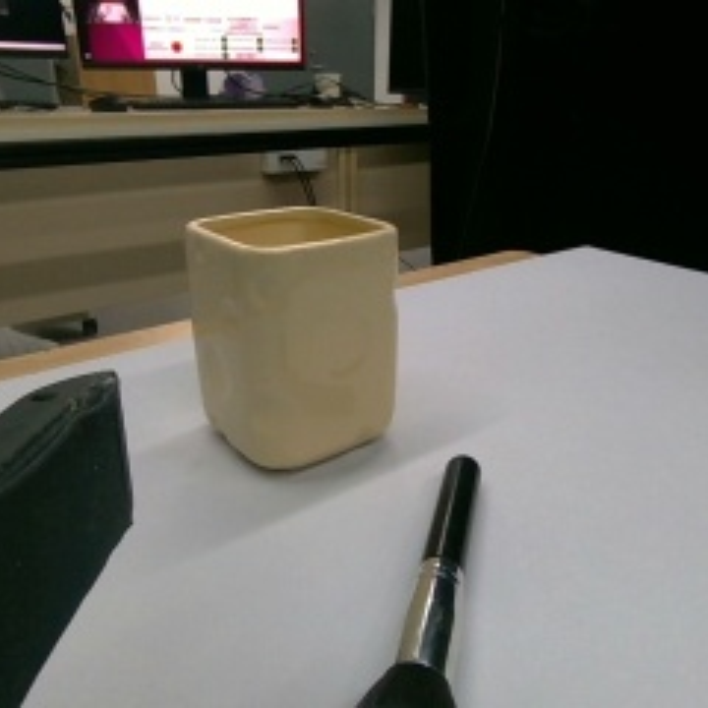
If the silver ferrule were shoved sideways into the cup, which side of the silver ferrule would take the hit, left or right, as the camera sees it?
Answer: left
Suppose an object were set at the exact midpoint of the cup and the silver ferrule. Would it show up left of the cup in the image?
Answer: no
